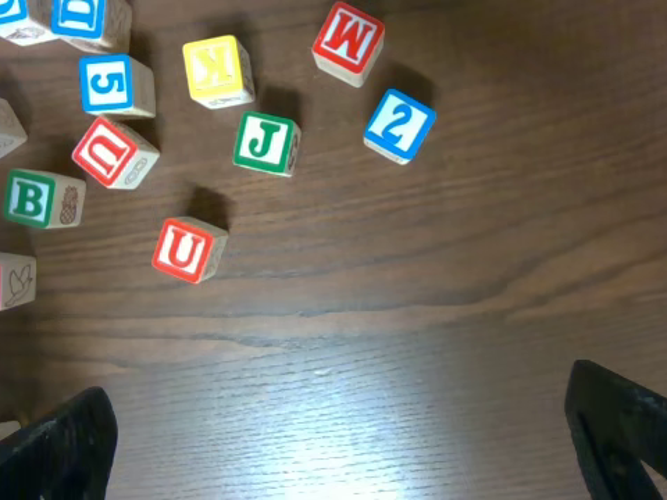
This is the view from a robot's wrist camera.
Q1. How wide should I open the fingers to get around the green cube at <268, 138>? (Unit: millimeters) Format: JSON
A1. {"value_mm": 33}

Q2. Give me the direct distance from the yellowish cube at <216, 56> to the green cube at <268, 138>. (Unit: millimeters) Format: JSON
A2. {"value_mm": 53}

